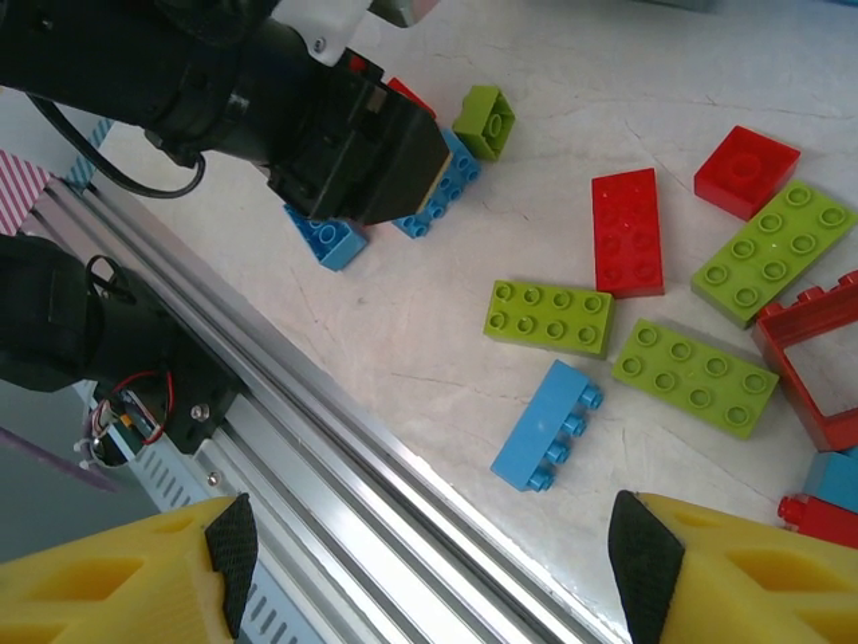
Which horizontal side of the lime green brick at column 802, row 222 does the robot's hand occupy in the photo?

Left.

Horizontally in the frame, is the small lime brick at column 699, row 379 to the right or left of the hand?

Right.

To bring the lime green brick at column 802, row 222 over to the small lime brick at column 699, row 379, does the robot need to move it down or up in the image?

Down.

